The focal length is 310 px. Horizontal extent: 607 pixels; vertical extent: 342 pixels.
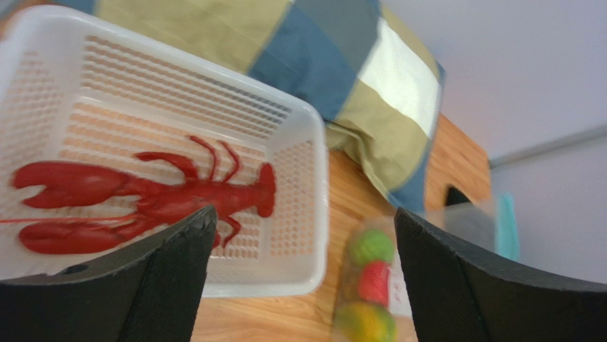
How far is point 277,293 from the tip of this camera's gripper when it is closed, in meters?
0.23

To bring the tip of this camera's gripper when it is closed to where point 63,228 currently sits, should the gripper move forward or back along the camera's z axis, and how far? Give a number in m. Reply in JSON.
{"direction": "forward", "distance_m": 0.137}

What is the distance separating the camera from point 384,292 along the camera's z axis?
0.45 meters

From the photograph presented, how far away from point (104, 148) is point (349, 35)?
0.38 metres

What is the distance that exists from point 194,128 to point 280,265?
23.1 centimetres

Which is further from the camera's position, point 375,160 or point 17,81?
point 375,160

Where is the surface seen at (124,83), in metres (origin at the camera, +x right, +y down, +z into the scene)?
(-0.222, -0.109, 0.370)

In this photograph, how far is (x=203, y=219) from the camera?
126 millimetres

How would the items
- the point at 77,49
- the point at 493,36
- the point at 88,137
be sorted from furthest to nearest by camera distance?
the point at 493,36, the point at 88,137, the point at 77,49

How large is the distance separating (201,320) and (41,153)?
0.27m

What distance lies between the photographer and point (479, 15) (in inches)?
25.95

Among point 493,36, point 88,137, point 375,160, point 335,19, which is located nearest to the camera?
point 88,137

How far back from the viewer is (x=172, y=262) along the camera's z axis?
98mm

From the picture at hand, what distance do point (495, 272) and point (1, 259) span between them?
1.168ft

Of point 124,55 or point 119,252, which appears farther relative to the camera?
point 124,55

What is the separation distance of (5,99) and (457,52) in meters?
0.82

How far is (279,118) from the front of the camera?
1.478 ft

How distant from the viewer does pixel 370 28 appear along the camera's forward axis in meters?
0.51

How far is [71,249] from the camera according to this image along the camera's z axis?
28.7cm

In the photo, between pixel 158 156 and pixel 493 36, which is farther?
pixel 493 36

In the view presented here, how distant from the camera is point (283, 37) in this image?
1.414 feet

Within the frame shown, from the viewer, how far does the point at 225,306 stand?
1.341ft

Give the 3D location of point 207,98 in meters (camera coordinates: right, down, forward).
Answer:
(-0.132, -0.100, 0.406)

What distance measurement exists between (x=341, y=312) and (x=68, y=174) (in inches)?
16.10

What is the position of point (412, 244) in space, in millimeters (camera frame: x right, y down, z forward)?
(42, 28, 122)

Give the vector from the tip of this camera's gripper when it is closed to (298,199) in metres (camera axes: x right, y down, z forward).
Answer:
(-0.011, 0.016, 0.276)

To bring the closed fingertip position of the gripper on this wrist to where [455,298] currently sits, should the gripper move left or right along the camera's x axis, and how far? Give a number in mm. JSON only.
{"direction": "right", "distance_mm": 43}
